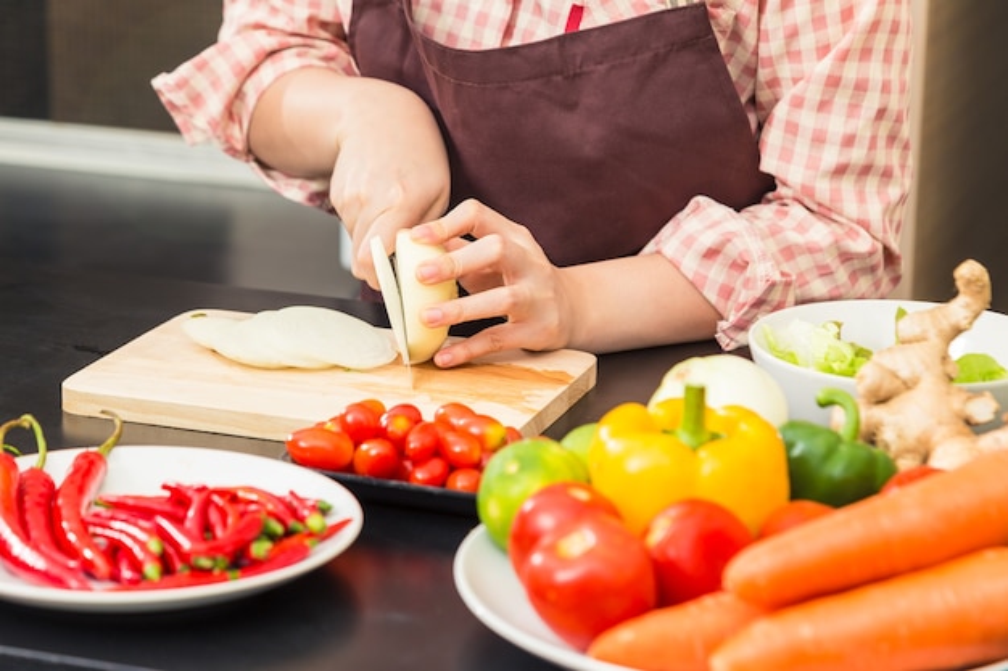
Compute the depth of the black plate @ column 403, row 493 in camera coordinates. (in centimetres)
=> 126.0 centimetres
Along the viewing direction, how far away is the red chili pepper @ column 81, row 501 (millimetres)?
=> 1210 millimetres
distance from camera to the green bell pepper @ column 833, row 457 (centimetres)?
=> 115.6 centimetres
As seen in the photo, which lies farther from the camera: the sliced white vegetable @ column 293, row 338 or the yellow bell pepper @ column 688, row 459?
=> the sliced white vegetable
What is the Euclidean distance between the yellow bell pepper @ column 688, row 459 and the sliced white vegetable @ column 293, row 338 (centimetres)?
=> 48.1 centimetres
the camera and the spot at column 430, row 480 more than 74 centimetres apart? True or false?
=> true
